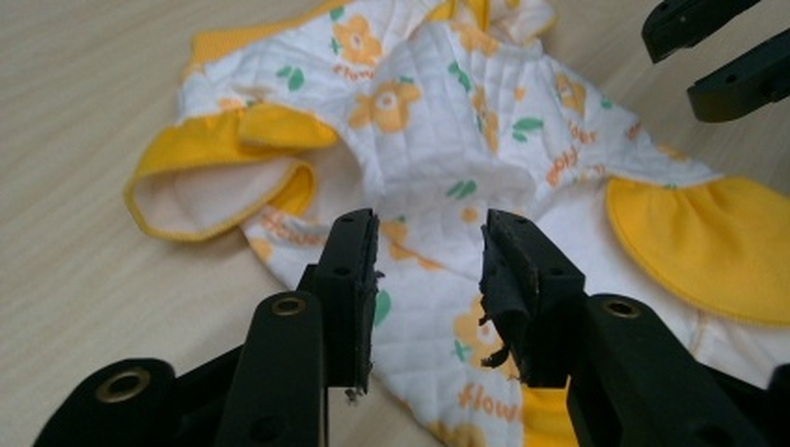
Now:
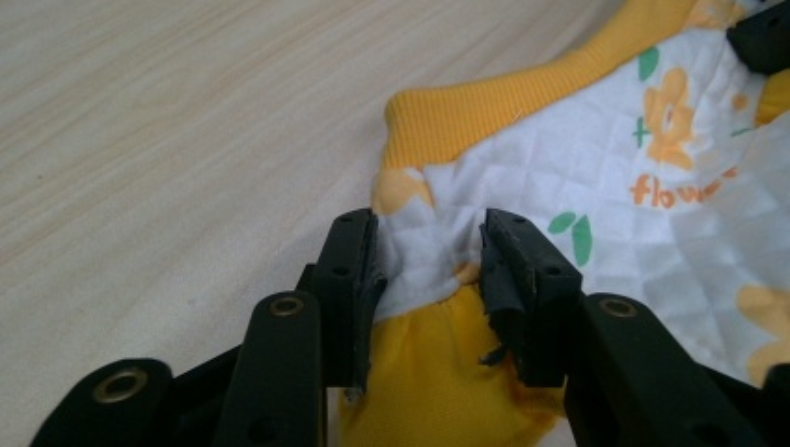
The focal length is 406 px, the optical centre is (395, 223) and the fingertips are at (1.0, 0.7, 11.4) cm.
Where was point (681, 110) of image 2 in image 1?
[369, 40]
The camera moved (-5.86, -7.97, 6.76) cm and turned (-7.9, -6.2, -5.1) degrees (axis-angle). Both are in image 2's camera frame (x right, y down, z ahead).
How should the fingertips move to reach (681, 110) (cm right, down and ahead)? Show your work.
Match in image 1: (369, 40)
Lens distortion: small
Corrected for the turn = (369, 40) rotated by (7.9, 6.2, 5.1) degrees = (433, -32)
Shift in x = 433 - 681 = -248 px
Pixels from centre = 433 - 395 = 38 px
Depth = (focal length × move right - pixels from centre × move ahead) / shift = (406 × (-5.86) - 38 × 6.76) / (-248) = (-2379.16 - 256.88) / (-248) = -2636.04 / (-248) = 10.6 cm
Right of the camera = (x - centre x) × depth / focal length = (681 - 395) × 10.6 / 406 = 7.5 cm
Down from the camera = (y - centre y) × depth / focal length = (110 - 223) × 10.6 / 406 = -3.0 cm
From the fingertips = (right, down, depth) - fingertips = (7.5, -3.0, 10.6) - (1.0, 0.7, 11.4) = (6.5, -3.7, -0.8) cm
Is that point where the fingertips would close? no
